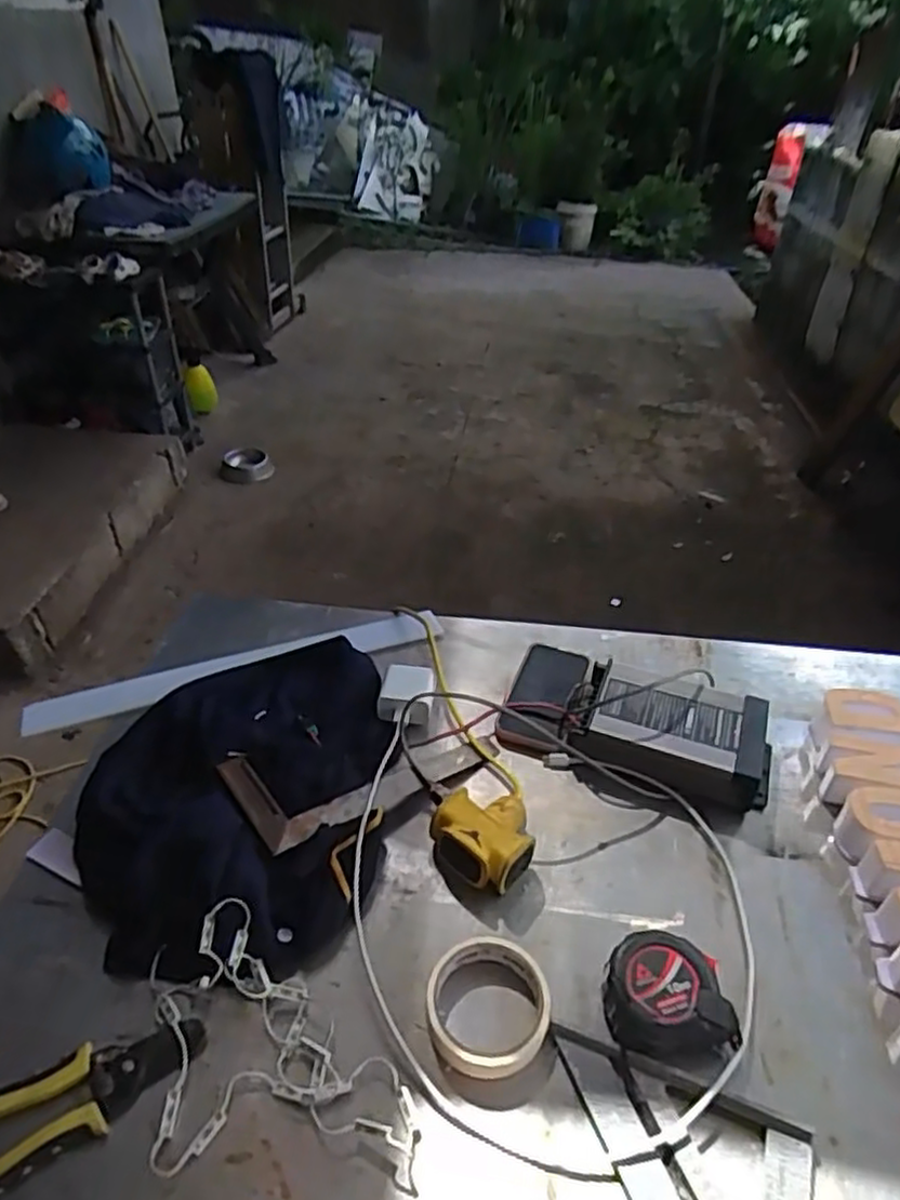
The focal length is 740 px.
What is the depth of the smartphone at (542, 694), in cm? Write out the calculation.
Opposite edges: (562, 650), (518, 751)
Actual size parallel to the image plane ≈ 11.9 cm
Size in pixels = √((562 − 518)² + (751 − 650)²) = 110 px
Depth = focal length × actual size / size in pixels = 740 × 11.9 / 110 = 80.1 cm
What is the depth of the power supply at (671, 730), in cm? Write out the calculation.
Opposite edges: (574, 725), (770, 769)
Actual size parallel to the image plane ≈ 20.0 cm
Size in pixels = √((770 − 574)² + (769 − 725)²) = 201 px
Depth = focal length × actual size / size in pixels = 740 × 20.0 / 201 = 73.6 cm
